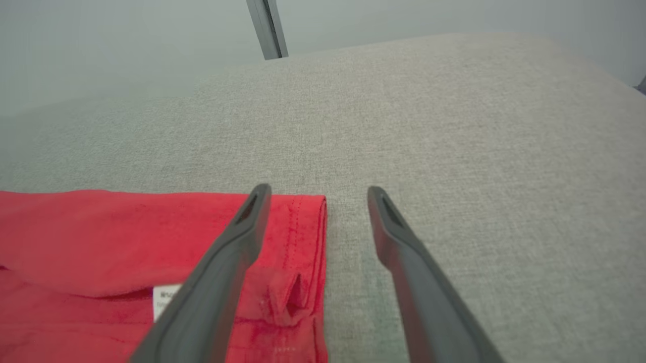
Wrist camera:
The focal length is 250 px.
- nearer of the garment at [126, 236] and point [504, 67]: the garment at [126, 236]
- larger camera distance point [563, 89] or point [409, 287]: point [563, 89]
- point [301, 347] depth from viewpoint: 110 millimetres
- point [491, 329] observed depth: 109 millimetres
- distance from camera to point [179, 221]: 160 millimetres
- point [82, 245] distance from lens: 157 millimetres
